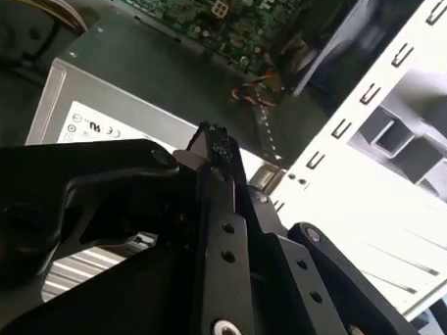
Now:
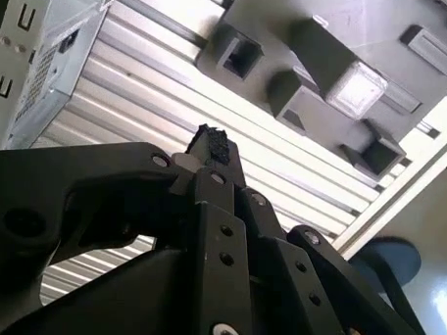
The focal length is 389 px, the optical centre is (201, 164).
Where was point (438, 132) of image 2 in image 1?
out of view
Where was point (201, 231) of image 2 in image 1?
on the gripper
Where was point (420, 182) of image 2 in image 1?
out of view
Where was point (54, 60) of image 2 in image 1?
hidden
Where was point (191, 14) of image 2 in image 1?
hidden
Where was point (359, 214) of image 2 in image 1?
out of view
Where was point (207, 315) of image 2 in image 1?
on the gripper
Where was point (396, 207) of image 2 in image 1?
out of view
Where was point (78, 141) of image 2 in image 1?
hidden
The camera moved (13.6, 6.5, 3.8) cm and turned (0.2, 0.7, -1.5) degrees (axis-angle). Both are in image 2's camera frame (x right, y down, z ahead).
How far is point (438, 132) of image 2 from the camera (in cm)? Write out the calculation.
Match in image 1: out of view, so can't triangulate
Depth by eye ≈ 39.2 cm
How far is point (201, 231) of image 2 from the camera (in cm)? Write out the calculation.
Match in image 1: it moves with the camera, so can't triangulate
Depth by eye ≈ 8.7 cm
